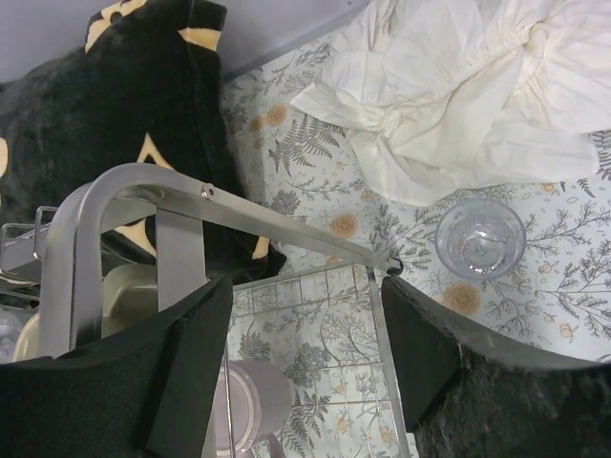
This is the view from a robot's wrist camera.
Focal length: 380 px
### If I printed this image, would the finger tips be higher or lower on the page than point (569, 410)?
Higher

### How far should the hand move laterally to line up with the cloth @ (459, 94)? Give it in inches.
6.8in to the right

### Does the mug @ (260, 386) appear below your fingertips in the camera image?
Yes

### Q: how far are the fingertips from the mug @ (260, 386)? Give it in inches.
Roughly 11.9in

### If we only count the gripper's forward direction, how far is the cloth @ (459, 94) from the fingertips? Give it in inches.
Roughly 12.4in

